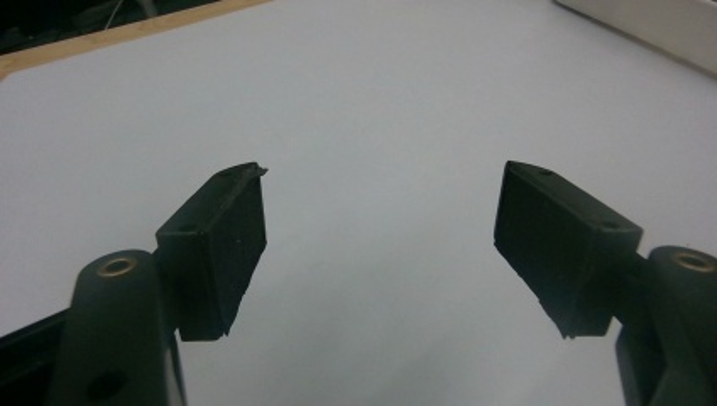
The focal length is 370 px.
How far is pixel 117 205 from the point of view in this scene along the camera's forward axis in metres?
0.209

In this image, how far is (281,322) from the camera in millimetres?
172

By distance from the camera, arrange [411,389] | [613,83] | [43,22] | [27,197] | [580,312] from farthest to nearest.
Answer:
1. [43,22]
2. [613,83]
3. [27,197]
4. [411,389]
5. [580,312]

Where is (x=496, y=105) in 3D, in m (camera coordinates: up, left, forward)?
(0.075, -0.109, 0.284)

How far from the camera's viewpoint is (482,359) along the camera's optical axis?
0.541 ft

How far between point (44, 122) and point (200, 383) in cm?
22.9

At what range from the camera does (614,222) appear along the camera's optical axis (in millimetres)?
75

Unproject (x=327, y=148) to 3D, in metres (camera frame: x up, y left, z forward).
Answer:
(0.036, 0.020, 0.247)

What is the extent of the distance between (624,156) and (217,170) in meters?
0.276

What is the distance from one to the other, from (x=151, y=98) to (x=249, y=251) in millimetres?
241

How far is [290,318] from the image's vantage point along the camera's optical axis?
0.173 meters

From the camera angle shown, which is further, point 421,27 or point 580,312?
point 421,27

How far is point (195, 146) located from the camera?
24.4cm

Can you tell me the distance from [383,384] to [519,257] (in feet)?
0.304

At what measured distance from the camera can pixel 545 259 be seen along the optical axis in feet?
0.289

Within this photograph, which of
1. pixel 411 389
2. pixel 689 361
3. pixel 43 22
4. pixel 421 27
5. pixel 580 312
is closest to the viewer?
pixel 689 361

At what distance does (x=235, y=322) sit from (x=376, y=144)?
0.143m

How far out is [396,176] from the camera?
0.766 ft

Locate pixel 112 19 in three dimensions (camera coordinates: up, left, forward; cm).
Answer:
(82.5, 110.3, 163.8)

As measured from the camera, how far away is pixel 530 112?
281mm

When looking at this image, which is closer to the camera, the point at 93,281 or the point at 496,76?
the point at 93,281

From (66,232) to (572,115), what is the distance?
345 millimetres

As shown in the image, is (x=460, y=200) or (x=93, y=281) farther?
(x=460, y=200)
